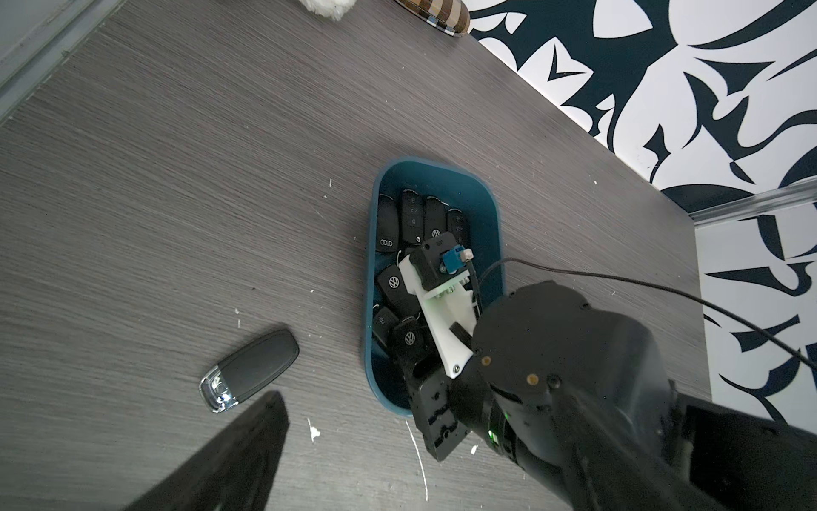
is the car key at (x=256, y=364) right of your jaws? True or false?

False.

in the frame, does the dark teal storage box at (x=438, y=179) sit left or right of the car key?

Right.

To get to the car key, does the dark teal storage box at (x=438, y=179) need to travel up or down in the frame?

Down.

